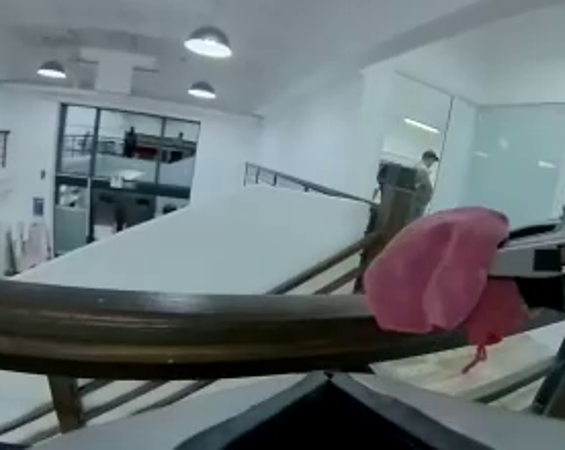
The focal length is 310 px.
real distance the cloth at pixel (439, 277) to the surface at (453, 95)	13.4 ft
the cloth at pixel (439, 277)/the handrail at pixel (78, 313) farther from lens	the handrail
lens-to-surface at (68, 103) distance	22.5 ft
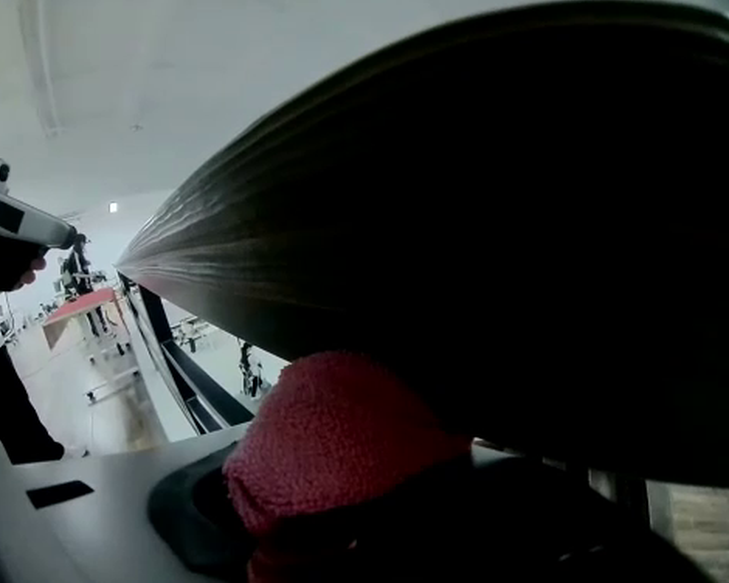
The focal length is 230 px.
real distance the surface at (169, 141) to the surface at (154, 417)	14.9 ft
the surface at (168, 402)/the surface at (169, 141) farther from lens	the surface at (169, 141)
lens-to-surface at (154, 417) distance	3.5 ft
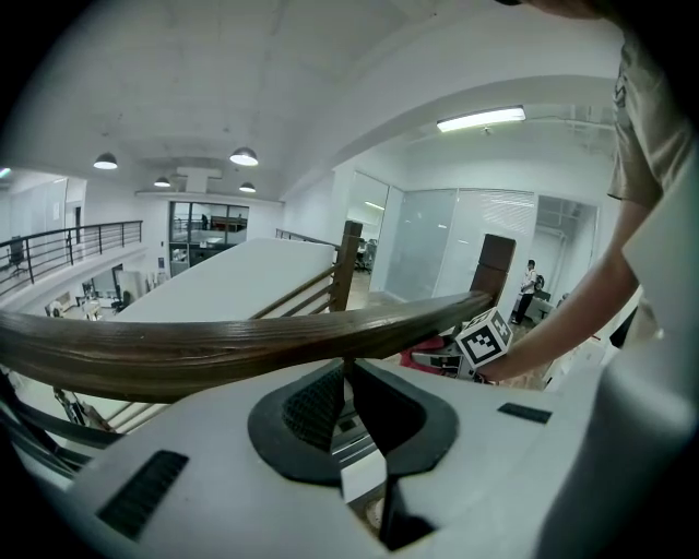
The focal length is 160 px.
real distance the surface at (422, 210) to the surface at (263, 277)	10.5 ft
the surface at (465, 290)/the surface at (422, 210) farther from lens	the surface at (422, 210)
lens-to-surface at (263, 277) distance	5.1 ft
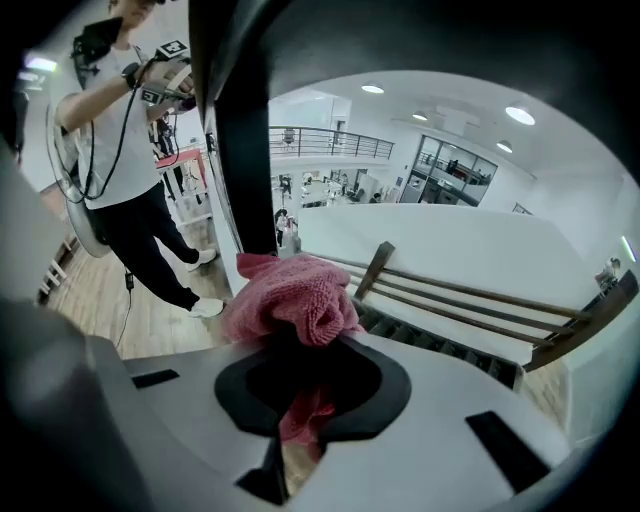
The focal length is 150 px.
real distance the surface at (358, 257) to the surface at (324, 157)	13.3 ft
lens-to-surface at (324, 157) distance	15.3 ft
